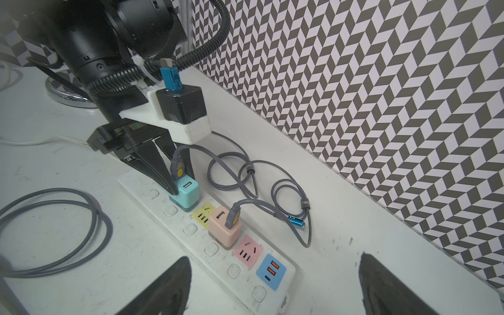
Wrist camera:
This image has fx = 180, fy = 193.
Prompt: How much reach is still needed along the approach axis to get level with the teal charger block at pixel (186, 199) (cm)? Return JSON.
Response: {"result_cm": 14.4}

Prompt: Quick one: lateral offset from the jaws to the teal charger block at pixel (186, 199) (cm)? Return JSON. Use signs: + is left.
Response: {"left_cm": 11.6}

